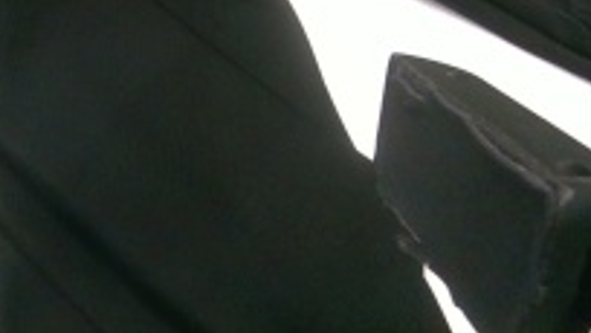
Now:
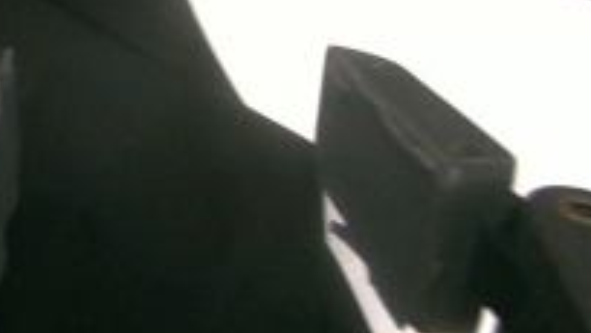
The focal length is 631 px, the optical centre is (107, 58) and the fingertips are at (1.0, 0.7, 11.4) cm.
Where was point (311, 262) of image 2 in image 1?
[396, 281]
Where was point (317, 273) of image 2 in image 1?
[405, 294]
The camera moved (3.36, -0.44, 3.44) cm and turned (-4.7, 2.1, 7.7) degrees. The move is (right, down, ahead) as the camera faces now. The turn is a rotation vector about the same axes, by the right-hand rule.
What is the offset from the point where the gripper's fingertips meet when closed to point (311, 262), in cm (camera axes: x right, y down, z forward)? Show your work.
In image 1: (396, 281)
Lens distortion: small
Corrected for the turn = (396, 281) rotated by (4.7, -2.1, -7.7) degrees = (385, 184)
Disparity in y = 184 - 262 = -78 px
Pixels from centre = 184 - 58 = 126 px
Depth = (focal length · move down - pixels from centre · move ahead) / disparity = (631 · (-0.44) - 126 · 3.44) / (-78) = (-277.64 - 433.44) / (-78) = -711.08 / (-78) = 9.1 cm
Right of the camera = (x - centre x) · depth / focal length = (311 - 107) · 9.1 / 631 = 2.9 cm
Down from the camera = (y - centre y) · depth / focal length = (262 - 58) · 9.1 / 631 = 2.9 cm
From the fingertips = (right, down, depth) - fingertips = (2.9, 2.9, 9.1) - (1.0, 0.7, 11.4) = (1.9, 2.2, -2.3) cm
If I closed now, would that point be between the fingertips? maybe
